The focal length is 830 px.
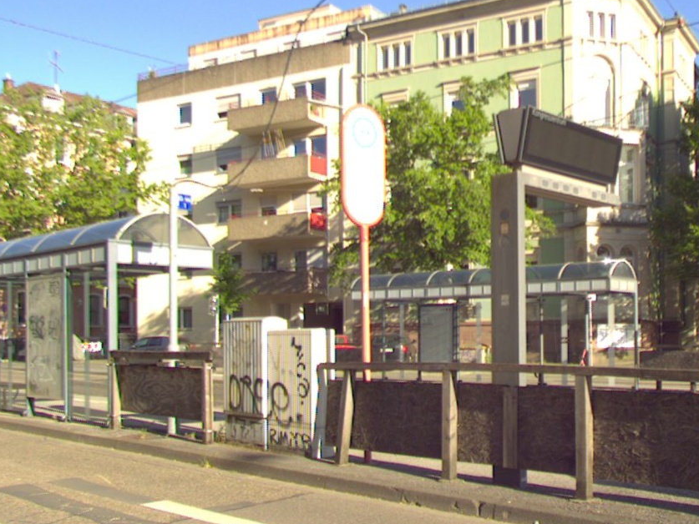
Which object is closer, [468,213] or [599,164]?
[599,164]

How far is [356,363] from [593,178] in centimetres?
292

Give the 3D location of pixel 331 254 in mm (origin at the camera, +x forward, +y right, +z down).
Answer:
(41849, -759, -360)

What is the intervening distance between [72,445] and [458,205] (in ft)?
67.8

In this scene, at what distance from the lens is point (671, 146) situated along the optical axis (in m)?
39.1

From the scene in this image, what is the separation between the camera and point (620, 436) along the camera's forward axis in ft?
19.8

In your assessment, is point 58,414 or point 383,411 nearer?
point 383,411

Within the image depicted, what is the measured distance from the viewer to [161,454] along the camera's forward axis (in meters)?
9.76

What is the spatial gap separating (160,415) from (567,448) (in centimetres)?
607

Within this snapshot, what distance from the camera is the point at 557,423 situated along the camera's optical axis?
21.3 ft

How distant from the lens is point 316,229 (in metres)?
41.5

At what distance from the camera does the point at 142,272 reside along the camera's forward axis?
45.4ft

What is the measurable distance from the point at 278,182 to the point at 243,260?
17.2ft

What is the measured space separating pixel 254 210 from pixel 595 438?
130ft

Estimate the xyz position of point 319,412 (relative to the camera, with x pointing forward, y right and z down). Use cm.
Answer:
(876, -30, 154)

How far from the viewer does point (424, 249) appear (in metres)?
32.8

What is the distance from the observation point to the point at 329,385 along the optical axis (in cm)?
874

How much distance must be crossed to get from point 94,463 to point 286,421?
93.1 inches

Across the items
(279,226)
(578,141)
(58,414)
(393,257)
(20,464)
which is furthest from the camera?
(279,226)

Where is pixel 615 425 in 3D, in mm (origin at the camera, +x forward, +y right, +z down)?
(6068, 2016, 1207)

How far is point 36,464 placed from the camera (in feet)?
31.9

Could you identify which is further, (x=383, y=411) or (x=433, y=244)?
(x=433, y=244)

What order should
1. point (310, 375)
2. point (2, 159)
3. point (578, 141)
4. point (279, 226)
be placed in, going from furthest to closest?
point (2, 159), point (279, 226), point (310, 375), point (578, 141)
